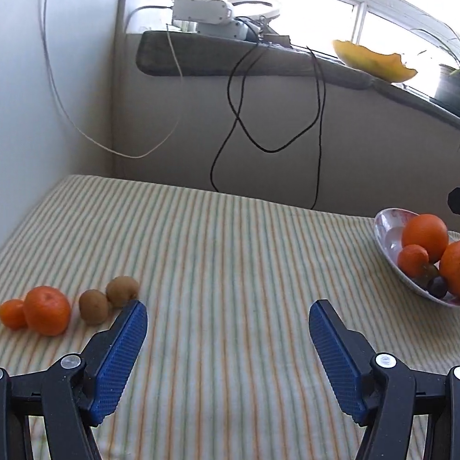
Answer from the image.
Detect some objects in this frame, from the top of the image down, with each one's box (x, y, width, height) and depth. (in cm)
- yellow bowl: [333, 40, 84, 43]; 41.0 cm
- large orange fruit: [401, 214, 48, 50]; 27.7 cm
- brown round fruit: [106, 276, 34, 32]; 20.9 cm
- dark purple fruit: [427, 276, 21, 23]; 24.1 cm
- large orange fruit: [24, 286, 47, 50]; 17.0 cm
- brown round fruit: [79, 289, 31, 36]; 19.4 cm

